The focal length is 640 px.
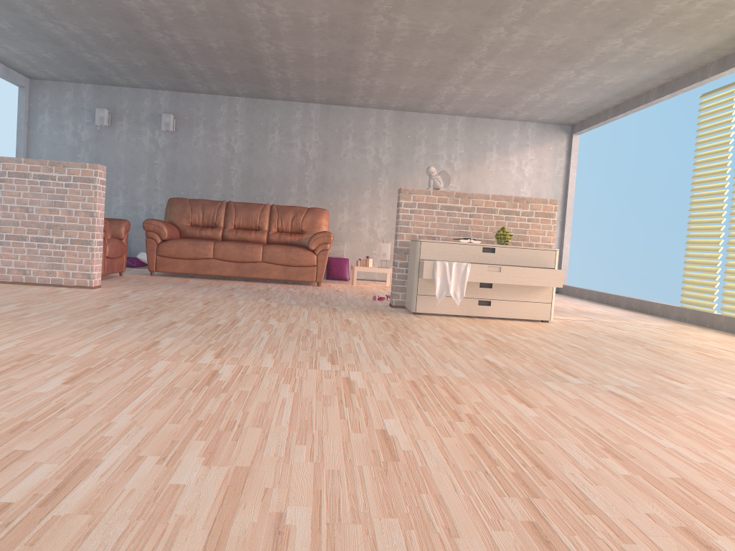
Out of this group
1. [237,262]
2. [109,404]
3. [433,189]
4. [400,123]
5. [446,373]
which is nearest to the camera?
[109,404]

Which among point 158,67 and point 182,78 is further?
point 182,78

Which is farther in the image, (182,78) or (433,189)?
(182,78)

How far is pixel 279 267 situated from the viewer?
7406 mm

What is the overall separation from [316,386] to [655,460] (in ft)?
3.89

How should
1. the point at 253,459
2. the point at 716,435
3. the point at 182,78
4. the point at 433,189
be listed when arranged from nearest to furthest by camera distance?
the point at 253,459 → the point at 716,435 → the point at 433,189 → the point at 182,78

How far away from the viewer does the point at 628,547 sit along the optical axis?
1.24m

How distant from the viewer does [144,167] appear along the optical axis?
351 inches

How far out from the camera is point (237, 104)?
29.4ft

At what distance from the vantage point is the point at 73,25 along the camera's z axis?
20.4 feet

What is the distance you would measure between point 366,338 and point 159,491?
7.88ft

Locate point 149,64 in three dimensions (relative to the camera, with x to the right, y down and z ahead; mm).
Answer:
(-2566, -2489, 7496)

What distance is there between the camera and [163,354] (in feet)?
9.28

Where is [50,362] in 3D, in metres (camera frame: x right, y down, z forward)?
(-1.25, 0.34, 2.50)

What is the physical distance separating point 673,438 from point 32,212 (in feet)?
16.8

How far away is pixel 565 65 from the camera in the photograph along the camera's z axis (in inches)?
252

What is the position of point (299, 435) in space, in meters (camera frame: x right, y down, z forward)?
(-0.19, 0.45, 1.81)

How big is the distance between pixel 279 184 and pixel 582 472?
7.84m

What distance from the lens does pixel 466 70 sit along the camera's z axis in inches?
269

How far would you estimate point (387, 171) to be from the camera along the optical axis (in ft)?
30.1

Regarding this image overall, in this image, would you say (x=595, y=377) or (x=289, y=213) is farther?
(x=289, y=213)

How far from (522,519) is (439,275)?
3632mm

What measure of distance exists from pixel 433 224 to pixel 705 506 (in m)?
4.22
